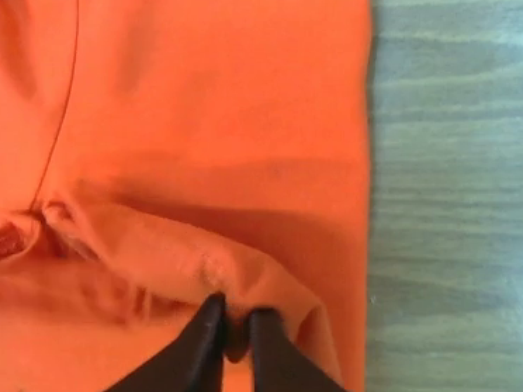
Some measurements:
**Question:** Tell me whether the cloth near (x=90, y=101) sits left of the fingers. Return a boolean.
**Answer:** true

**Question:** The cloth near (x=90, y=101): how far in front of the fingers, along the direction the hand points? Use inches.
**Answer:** 2.7

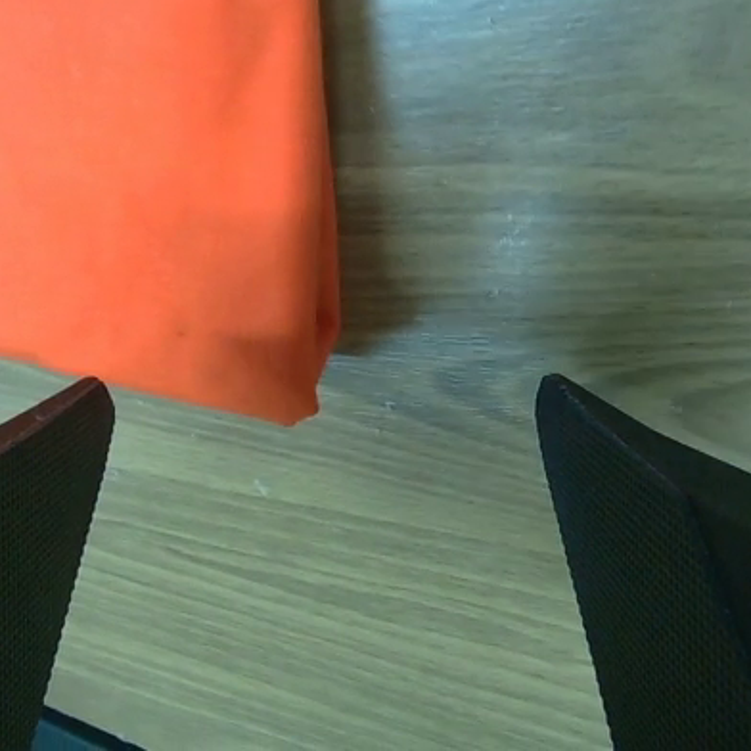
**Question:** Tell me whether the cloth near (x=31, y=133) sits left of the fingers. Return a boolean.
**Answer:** true

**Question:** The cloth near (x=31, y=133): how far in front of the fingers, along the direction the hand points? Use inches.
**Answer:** 2.7

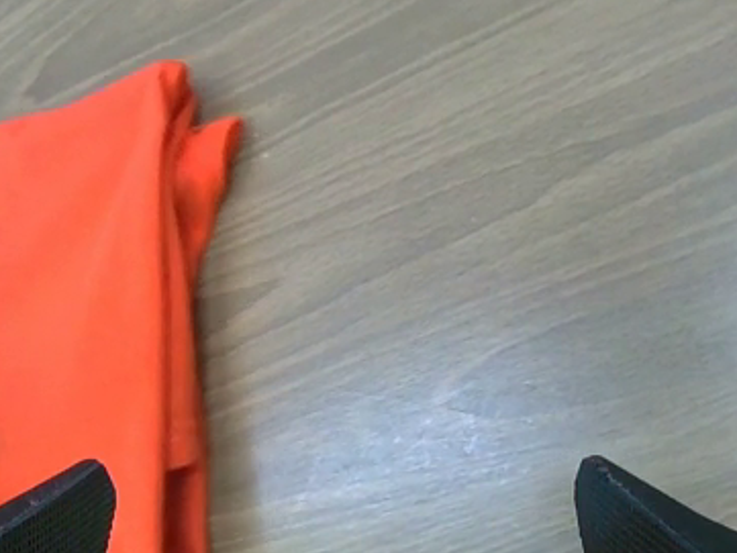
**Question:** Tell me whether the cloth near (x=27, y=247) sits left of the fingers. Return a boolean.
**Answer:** true

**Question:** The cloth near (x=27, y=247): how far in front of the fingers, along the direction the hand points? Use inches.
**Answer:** 7.8

